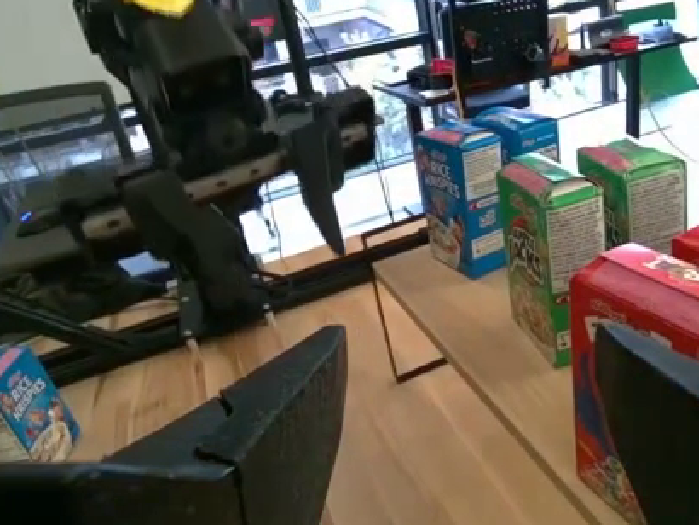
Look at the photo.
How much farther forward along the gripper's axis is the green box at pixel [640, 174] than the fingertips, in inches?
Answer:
9.2
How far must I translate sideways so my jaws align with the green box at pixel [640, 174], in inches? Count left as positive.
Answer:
-4.7
